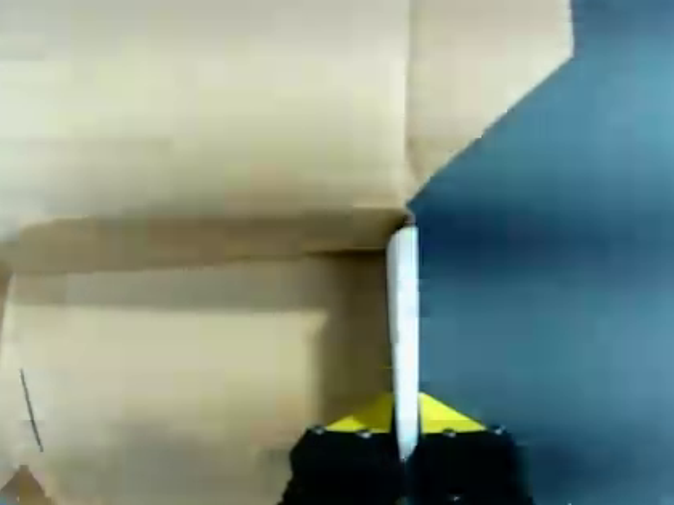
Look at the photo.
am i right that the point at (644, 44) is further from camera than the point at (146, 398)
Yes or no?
yes
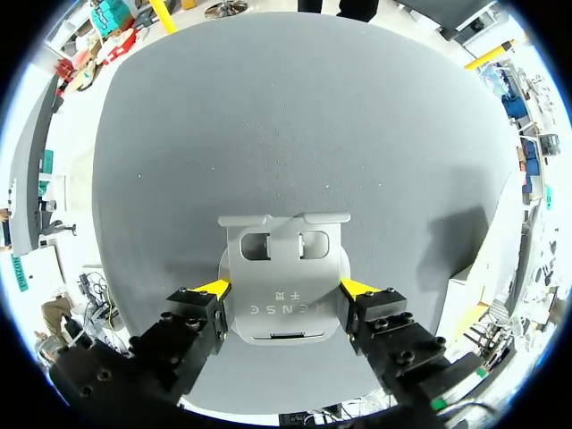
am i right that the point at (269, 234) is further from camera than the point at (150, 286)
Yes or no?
no
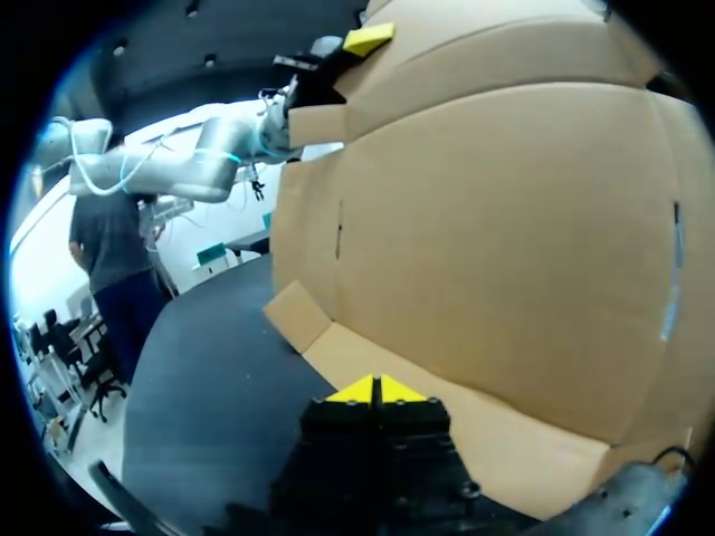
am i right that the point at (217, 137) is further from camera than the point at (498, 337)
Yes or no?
yes
